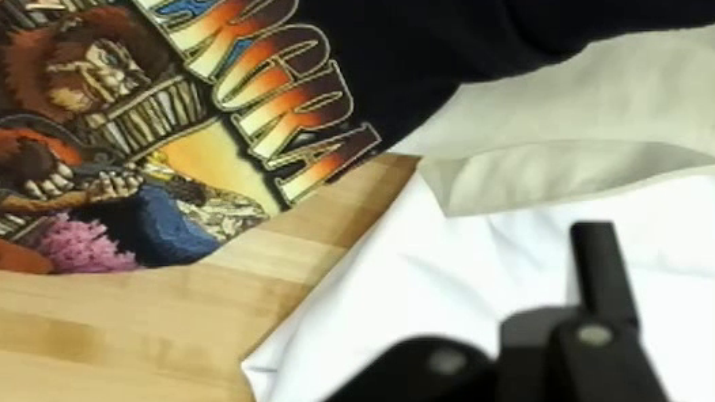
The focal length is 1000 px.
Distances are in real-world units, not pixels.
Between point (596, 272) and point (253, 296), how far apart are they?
15.47 inches

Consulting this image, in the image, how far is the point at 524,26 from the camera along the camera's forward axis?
0.337 metres

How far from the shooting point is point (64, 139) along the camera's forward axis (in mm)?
368

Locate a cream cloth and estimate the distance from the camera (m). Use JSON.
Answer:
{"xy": [653, 97], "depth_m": 0.423}

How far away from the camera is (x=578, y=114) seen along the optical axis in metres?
0.432

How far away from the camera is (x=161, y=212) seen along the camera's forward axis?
0.393 meters

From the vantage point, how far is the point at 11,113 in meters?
0.361

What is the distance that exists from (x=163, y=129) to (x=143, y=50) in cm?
3.2

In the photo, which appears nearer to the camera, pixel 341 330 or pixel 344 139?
pixel 344 139

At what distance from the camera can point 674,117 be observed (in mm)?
423

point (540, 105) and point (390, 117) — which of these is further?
point (540, 105)

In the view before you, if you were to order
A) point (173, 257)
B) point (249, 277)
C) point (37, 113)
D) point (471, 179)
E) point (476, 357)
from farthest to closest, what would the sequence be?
point (249, 277) > point (471, 179) > point (173, 257) > point (37, 113) > point (476, 357)

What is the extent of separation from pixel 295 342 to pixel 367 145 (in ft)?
0.531

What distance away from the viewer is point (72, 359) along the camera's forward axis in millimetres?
544

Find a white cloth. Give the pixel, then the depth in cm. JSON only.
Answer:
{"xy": [476, 300], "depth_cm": 50.3}

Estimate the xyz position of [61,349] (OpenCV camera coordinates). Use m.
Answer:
(-0.148, 0.076, 0.540)

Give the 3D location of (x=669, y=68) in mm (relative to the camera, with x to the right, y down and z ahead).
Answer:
(135, -58, 417)

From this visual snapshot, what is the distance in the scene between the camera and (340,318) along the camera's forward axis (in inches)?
19.57

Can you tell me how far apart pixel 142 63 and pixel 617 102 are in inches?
7.86
